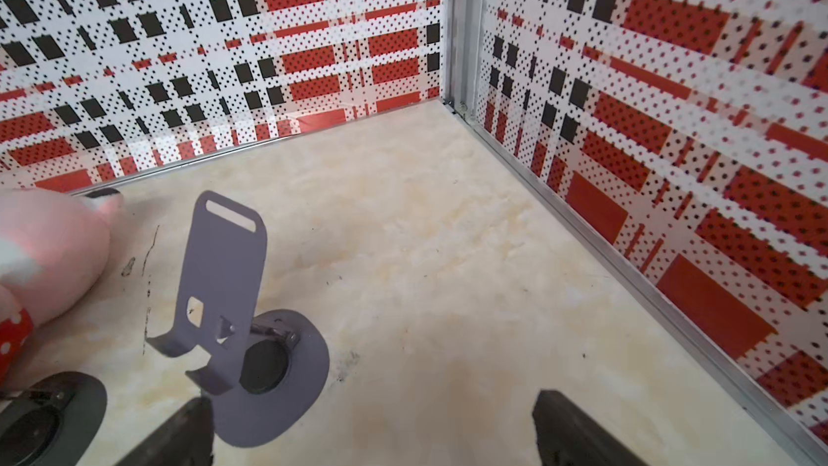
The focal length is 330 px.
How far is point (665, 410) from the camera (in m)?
0.180
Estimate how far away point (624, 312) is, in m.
0.220
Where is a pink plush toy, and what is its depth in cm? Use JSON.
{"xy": [27, 250], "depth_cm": 22.7}
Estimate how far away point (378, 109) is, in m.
0.489
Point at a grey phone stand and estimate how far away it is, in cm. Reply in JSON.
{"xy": [264, 374], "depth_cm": 21.6}
